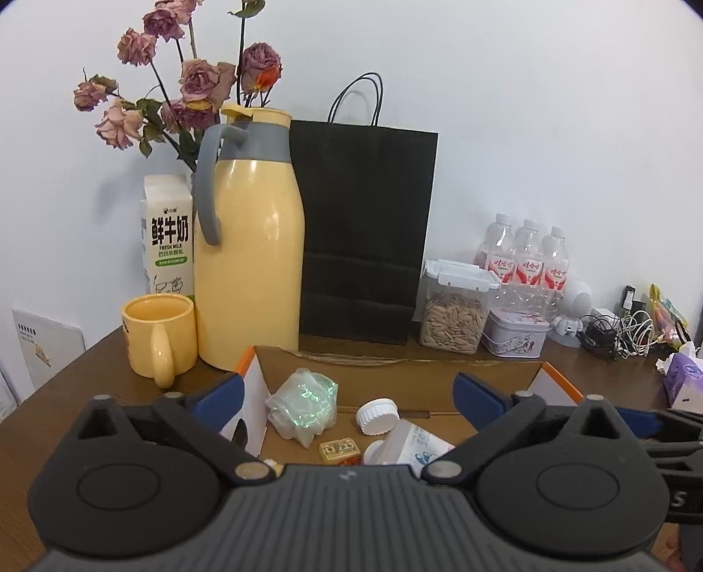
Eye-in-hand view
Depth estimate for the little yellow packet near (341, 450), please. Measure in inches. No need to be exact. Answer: It's about 10 inches away.
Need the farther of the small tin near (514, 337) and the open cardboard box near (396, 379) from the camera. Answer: The small tin is further.
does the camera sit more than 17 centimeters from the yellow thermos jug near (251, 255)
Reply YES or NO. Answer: YES
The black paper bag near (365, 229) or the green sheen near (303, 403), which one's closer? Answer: The green sheen is closer.
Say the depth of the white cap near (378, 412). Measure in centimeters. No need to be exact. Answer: The white cap near (378, 412) sits about 29 centimeters away.
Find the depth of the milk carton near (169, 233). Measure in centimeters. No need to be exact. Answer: Around 42 centimeters.
